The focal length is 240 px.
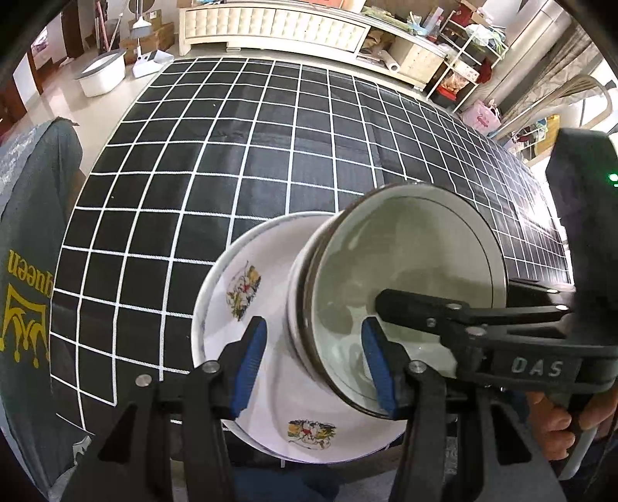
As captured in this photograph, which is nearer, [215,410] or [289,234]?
[215,410]

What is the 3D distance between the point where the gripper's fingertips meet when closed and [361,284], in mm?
35

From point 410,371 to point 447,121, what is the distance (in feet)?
1.840

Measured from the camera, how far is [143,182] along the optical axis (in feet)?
0.642

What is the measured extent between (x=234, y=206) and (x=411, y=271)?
16.8 cm

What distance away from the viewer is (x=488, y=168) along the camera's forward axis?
0.391 meters

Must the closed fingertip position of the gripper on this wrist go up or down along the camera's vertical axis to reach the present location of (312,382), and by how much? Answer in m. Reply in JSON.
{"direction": "down", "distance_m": 0.056}

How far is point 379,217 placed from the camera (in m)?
0.108

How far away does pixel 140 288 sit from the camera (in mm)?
166

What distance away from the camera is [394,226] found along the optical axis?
112 millimetres

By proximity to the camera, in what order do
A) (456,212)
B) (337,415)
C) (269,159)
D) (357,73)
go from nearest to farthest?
(456,212), (337,415), (269,159), (357,73)

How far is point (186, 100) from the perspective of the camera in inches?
9.65

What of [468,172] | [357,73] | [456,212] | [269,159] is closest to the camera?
[456,212]

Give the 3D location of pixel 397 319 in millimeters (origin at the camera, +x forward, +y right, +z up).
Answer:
(112, 43, -31)

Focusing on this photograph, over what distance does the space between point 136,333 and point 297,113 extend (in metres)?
0.318

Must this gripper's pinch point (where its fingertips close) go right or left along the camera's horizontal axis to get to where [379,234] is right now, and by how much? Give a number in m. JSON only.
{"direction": "right", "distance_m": 0.034}

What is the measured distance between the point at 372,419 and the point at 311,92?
16.46 inches

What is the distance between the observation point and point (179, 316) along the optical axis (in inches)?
6.70

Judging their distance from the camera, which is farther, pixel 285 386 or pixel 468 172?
pixel 468 172

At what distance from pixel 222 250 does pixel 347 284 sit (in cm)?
12.7

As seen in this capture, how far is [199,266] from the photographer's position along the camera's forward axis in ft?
0.617

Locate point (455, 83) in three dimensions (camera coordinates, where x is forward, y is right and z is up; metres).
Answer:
(1.147, 1.061, 1.300)

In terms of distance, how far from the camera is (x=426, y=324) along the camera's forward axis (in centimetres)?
9.5

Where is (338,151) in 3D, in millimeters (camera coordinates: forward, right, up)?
(271, 32, 134)

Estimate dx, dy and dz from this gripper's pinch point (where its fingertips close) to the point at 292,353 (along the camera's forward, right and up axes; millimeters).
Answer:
(29, -14, -33)

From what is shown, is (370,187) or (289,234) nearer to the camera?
(289,234)

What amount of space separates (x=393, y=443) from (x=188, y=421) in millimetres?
218
